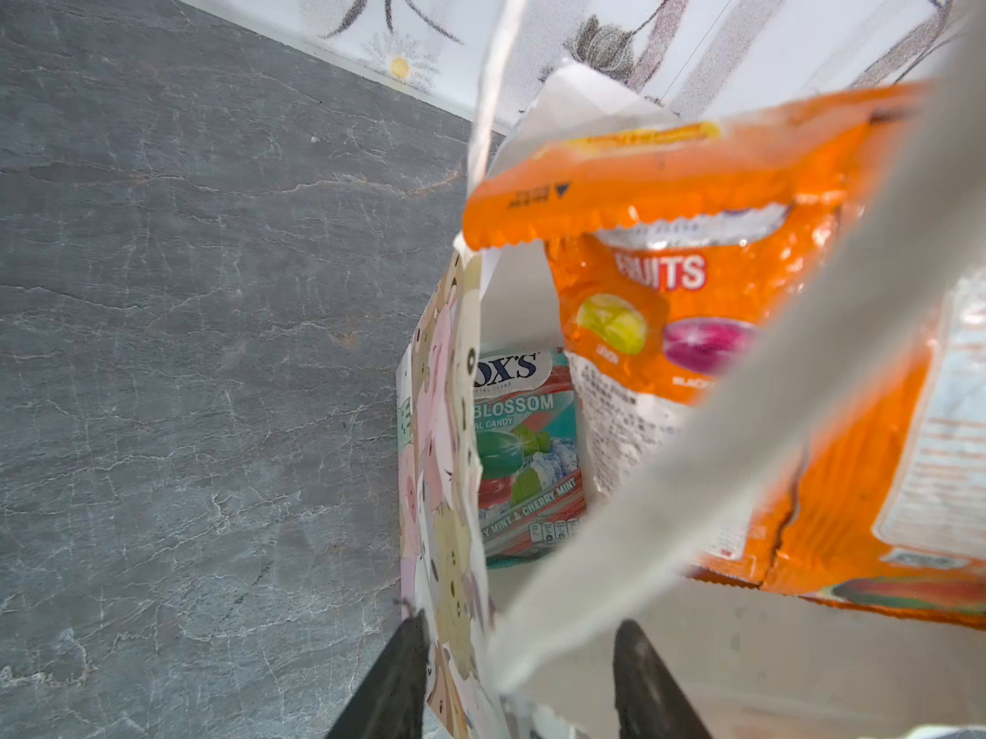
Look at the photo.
[request] How far does the hand need to go straight ahead to be even with the orange glossy packet @ column 687, row 222?
[reply] 22 mm.
[request] does the tool need to go right to center on the orange glossy packet @ column 687, row 222
True or false?
[reply] True.
[request] Estimate the vertical offset, in the gripper's own frame, from the end-effector axis to the orange glossy packet @ column 687, row 222.
[reply] 77 mm up.
